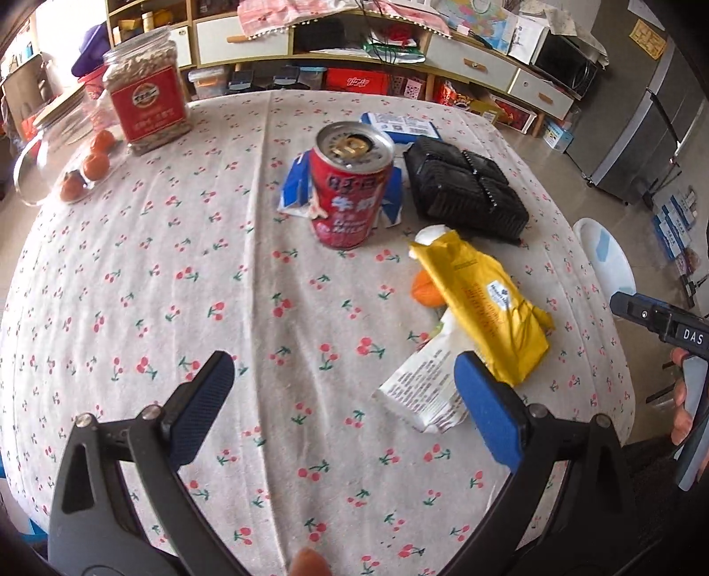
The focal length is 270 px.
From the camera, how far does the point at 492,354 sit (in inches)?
5.33

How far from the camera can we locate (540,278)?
0.223 m

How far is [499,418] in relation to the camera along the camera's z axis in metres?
0.068

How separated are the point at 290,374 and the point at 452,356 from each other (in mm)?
101

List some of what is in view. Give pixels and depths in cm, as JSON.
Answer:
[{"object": "cherry tablecloth", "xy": [177, 288], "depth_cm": 17.3}, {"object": "red drink can", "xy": [350, 191], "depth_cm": 14.8}, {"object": "orange scrap", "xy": [426, 290], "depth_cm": 17.9}, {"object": "yellow packet", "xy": [488, 306], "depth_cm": 16.1}, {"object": "red label", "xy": [146, 93], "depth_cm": 18.6}, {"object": "white wrapper", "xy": [426, 390], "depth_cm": 14.9}]

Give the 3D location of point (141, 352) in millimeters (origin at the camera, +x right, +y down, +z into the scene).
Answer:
(-141, 51, 147)

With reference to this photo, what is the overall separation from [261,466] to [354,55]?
47.41 inches

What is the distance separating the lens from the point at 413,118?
0.285 m

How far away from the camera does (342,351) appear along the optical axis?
0.172m

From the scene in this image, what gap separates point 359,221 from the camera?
0.178 metres

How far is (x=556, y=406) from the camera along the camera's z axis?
0.160 m

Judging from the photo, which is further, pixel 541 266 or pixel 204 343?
pixel 541 266

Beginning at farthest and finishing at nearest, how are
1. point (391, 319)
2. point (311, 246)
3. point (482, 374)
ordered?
point (311, 246), point (391, 319), point (482, 374)

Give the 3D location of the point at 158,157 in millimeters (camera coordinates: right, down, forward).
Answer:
(-213, -140, 240)

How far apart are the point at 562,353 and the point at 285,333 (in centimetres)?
24.3

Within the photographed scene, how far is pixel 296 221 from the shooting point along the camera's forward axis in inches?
8.64

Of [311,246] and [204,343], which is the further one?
[311,246]

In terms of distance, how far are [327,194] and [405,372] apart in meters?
0.119
